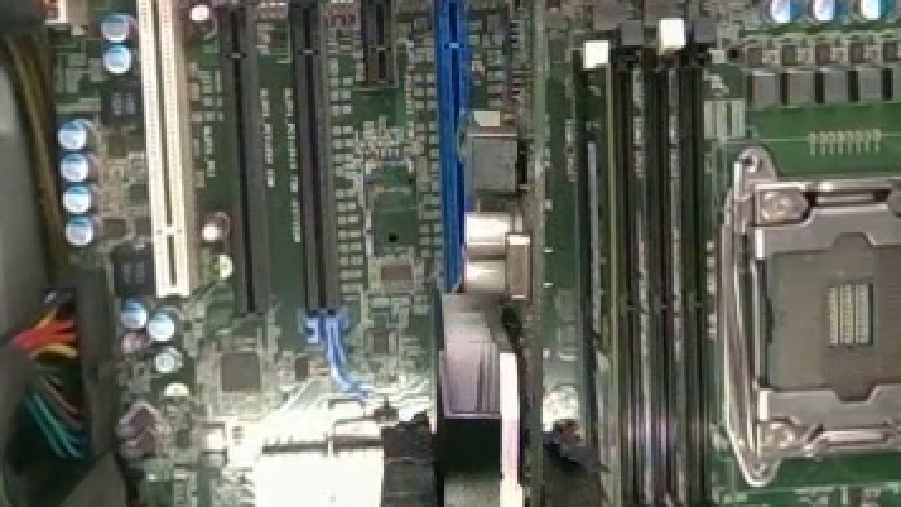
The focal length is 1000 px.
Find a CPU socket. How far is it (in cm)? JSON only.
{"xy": [846, 273], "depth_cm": 29.4}
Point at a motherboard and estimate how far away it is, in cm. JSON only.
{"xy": [811, 54], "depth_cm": 29.1}
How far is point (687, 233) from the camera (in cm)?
29.3
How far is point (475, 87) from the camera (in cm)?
28.8
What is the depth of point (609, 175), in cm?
28.9
